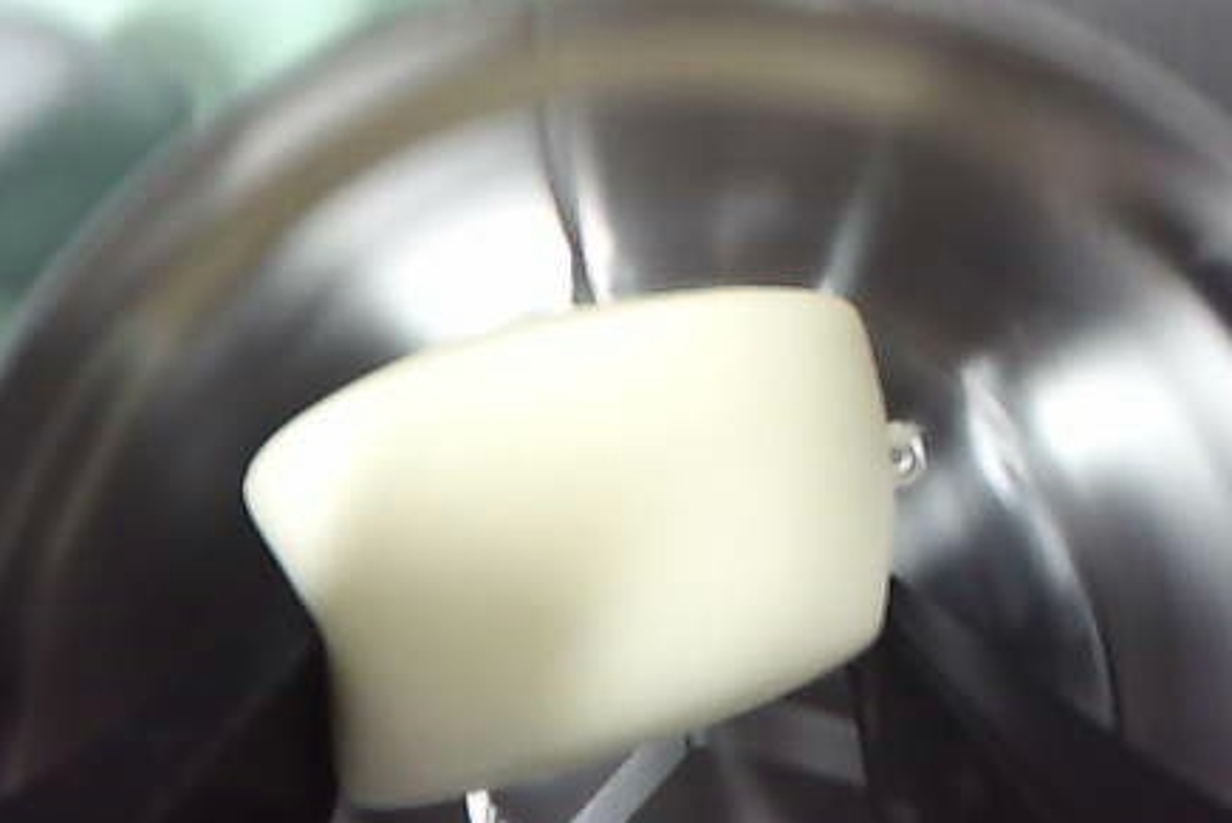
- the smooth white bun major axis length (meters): 0.050
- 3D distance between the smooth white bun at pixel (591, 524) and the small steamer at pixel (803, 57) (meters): 0.053
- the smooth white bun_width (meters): 0.035
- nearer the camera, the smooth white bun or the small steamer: smooth white bun
